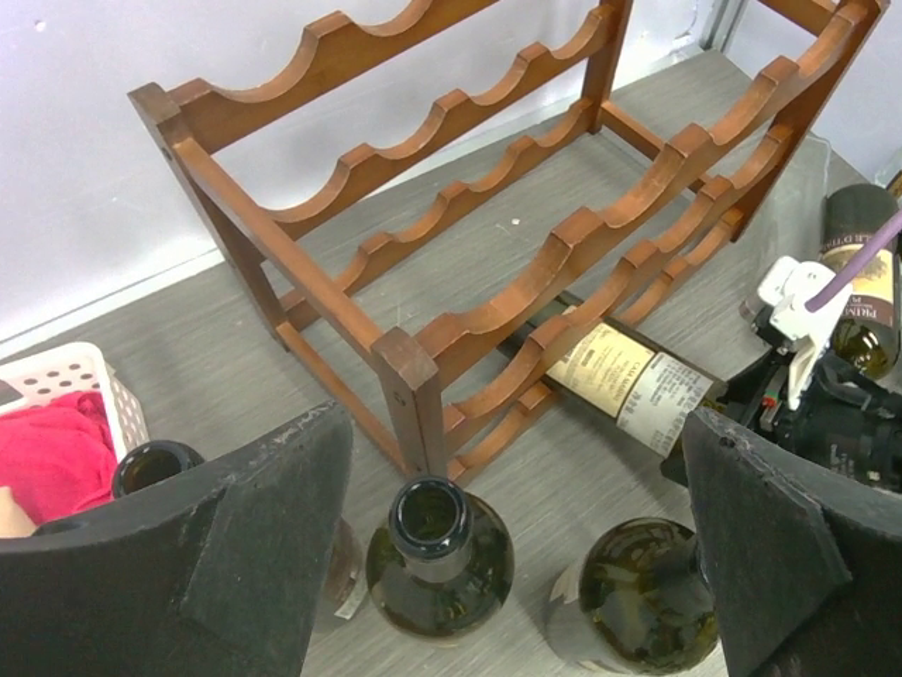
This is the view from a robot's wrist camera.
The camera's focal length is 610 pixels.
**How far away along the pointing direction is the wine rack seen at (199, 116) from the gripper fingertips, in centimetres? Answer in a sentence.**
Only counting the approach direction, the wine rack seen at (199, 116) is forward of the fingertip plane by 23.2 centimetres.

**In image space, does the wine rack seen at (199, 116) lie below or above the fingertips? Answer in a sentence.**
The wine rack seen at (199, 116) appears above the fingertips in the photo.

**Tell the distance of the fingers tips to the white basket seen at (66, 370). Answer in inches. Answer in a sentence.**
The distance separating the white basket seen at (66, 370) from the fingertips is 17.7 inches.

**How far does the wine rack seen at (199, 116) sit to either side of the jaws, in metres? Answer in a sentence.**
The off-center distance of the wine rack seen at (199, 116) from the gripper centerline is 0.180 metres left.

